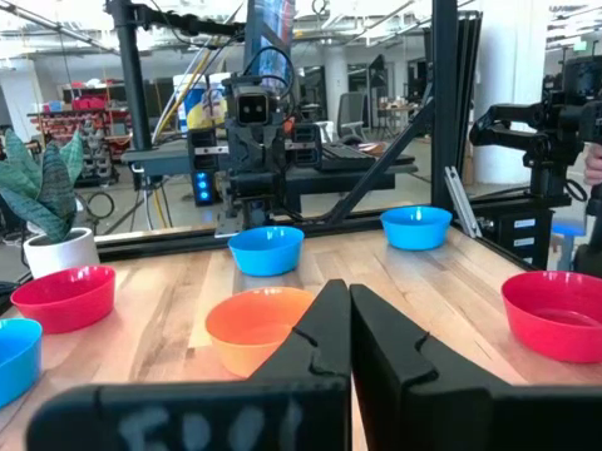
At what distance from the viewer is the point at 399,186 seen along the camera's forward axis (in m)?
1.01

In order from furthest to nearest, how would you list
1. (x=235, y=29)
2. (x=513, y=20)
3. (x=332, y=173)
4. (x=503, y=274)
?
(x=513, y=20) → (x=235, y=29) → (x=332, y=173) → (x=503, y=274)

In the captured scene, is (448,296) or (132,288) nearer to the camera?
(448,296)

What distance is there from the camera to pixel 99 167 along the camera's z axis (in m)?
4.02

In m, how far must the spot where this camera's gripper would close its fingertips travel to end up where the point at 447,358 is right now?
0.04

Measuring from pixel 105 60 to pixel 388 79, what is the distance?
9.101 ft

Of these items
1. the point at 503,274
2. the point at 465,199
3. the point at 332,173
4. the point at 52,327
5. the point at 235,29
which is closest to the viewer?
the point at 52,327

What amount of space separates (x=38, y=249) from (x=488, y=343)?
0.61 metres

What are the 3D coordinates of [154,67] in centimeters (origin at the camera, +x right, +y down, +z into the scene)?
(-121.0, -131.8, 341.6)

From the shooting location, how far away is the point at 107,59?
4061 millimetres

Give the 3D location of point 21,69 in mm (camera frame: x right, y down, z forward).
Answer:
(-2663, -1492, 3955)

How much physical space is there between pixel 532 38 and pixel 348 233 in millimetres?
3974

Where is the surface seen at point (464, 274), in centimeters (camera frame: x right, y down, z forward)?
(22.8, 6.9, 55.5)

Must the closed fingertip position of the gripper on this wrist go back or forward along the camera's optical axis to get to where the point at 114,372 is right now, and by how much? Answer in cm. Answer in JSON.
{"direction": "forward", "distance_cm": 30.3}

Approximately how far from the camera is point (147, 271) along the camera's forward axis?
2.133 ft

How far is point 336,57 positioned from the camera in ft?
12.57

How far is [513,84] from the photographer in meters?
3.97

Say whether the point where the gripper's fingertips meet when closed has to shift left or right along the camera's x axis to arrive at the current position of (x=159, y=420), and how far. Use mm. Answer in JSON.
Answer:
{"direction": "left", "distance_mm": 27}

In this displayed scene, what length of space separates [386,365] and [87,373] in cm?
43.0

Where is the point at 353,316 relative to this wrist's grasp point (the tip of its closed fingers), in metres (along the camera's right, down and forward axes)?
(-0.003, -0.001, -0.023)

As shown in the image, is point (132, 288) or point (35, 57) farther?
point (35, 57)

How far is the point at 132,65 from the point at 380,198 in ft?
2.40

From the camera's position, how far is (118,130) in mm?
4091

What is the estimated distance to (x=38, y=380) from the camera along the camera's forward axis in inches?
15.97

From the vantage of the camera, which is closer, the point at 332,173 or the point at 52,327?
the point at 52,327

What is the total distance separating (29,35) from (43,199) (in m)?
4.27

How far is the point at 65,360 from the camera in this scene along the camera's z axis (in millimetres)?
441
